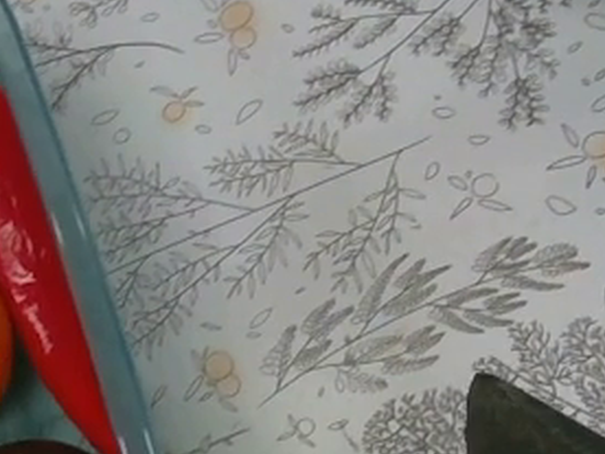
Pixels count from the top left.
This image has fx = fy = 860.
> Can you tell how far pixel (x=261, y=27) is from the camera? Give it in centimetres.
32.1 cm
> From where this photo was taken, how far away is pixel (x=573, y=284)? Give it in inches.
10.6 in
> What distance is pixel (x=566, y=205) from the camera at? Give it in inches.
10.9 in
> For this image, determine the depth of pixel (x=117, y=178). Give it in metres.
0.320 m
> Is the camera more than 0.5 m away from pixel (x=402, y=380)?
no
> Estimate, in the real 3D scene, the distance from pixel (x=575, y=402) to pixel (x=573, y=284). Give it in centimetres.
3.6 cm
